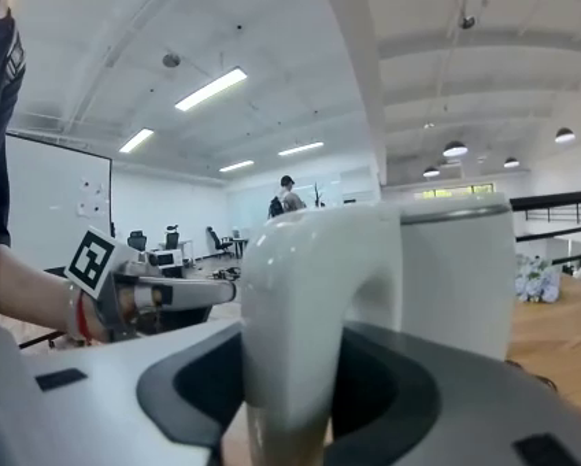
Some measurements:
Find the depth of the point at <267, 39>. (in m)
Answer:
Around 2.341m.
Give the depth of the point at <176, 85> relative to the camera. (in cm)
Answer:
Around 301.1cm.
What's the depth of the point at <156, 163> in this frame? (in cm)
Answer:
Around 512.3cm.
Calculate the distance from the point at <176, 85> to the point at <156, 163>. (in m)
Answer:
Around 2.810m.
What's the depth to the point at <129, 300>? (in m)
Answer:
Around 0.193m.
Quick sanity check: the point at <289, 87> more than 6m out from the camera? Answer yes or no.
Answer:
No.
